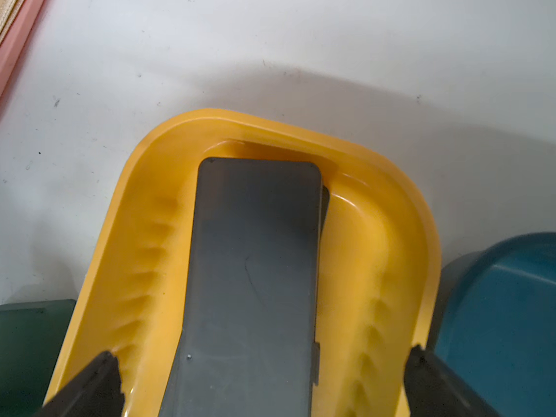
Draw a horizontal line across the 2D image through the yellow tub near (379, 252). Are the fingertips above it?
No.
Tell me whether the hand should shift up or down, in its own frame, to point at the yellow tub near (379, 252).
It's down.
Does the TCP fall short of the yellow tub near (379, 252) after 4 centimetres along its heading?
Yes
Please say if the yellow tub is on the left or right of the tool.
It's right for the yellow tub.
